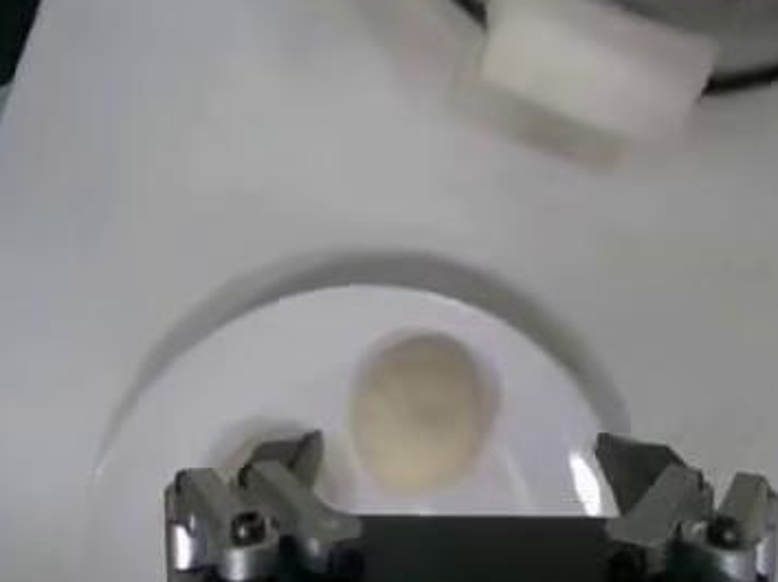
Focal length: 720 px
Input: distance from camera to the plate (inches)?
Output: 15.1
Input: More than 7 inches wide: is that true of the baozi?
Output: No
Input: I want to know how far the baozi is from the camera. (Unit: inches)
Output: 15.7
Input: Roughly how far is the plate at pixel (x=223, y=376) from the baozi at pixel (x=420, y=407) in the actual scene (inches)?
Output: 4.3
